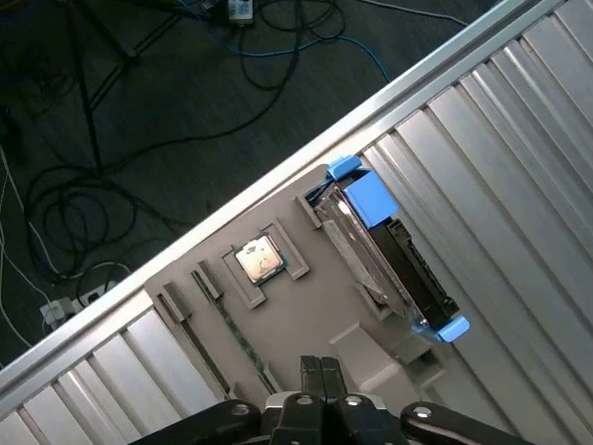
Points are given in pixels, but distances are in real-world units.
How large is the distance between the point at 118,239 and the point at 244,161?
449 millimetres

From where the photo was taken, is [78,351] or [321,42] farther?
[321,42]

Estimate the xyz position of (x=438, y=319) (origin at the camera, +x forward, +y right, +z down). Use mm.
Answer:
(218, 78, 53)

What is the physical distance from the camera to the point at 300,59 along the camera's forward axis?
122.5 centimetres

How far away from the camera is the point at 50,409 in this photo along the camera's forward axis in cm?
35.6

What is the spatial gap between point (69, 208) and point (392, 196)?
112.6cm

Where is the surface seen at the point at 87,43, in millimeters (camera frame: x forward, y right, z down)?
(1190, -645, -552)

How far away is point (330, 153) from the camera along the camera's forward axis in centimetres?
37.9

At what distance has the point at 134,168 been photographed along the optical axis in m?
1.191

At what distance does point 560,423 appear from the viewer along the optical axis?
1.231 feet

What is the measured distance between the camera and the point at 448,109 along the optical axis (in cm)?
38.4

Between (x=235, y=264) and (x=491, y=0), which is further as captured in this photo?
(x=491, y=0)

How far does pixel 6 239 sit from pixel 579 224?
141.1 centimetres

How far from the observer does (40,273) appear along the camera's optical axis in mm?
1176

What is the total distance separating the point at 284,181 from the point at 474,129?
19.1cm

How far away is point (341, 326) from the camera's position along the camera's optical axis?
0.363 metres

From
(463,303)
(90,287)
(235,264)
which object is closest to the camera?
(235,264)

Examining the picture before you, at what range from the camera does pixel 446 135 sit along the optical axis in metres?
0.384

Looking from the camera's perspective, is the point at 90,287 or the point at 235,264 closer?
the point at 235,264

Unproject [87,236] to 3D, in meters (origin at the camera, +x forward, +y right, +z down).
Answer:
(1.180, -0.639, 0.043)

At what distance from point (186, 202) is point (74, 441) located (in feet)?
2.906

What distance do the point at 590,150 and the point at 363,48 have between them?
0.971 metres

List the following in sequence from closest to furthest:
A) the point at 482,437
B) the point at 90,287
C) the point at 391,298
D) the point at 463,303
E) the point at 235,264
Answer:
the point at 482,437 → the point at 391,298 → the point at 235,264 → the point at 463,303 → the point at 90,287
